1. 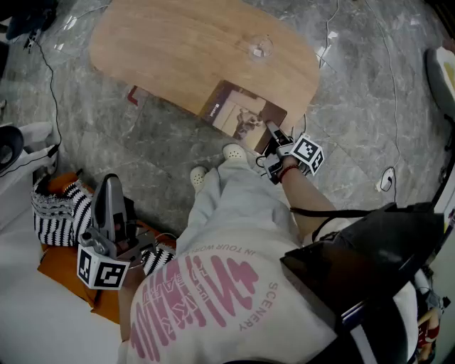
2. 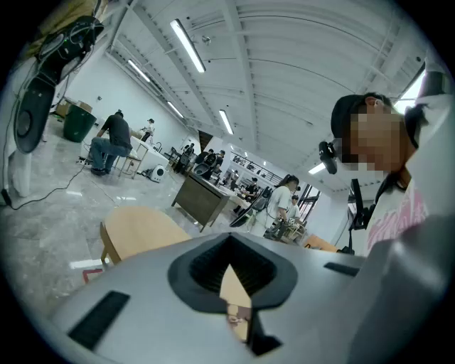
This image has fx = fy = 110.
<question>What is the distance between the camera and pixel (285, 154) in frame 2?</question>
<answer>Approx. 3.28m</answer>
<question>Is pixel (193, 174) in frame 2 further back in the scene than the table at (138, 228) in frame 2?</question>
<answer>Yep</answer>
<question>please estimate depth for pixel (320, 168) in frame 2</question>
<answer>Approx. 2.18m</answer>
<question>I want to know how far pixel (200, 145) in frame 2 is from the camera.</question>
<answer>Approx. 4.37m</answer>
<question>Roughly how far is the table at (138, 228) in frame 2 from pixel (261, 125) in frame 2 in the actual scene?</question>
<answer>Approx. 3.23m</answer>
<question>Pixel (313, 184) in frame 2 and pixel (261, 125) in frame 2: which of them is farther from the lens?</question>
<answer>Pixel (313, 184) in frame 2</answer>
